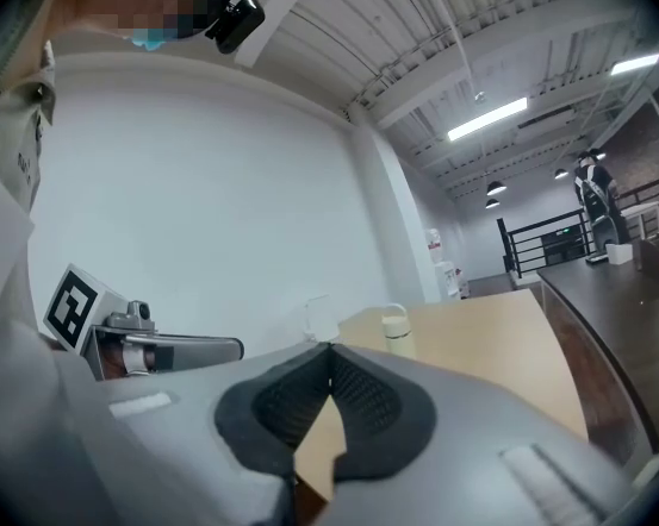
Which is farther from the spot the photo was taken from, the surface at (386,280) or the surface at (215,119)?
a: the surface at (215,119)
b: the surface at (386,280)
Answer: b
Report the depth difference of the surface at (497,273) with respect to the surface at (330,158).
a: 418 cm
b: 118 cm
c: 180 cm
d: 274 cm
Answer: d
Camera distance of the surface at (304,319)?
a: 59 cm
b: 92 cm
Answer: b
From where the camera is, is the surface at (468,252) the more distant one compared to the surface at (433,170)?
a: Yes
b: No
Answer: a
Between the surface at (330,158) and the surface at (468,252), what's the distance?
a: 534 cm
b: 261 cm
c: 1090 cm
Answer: a
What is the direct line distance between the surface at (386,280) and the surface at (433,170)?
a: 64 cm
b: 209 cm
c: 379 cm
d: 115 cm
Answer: c
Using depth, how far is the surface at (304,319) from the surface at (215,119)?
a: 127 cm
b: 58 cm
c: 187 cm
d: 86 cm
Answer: a
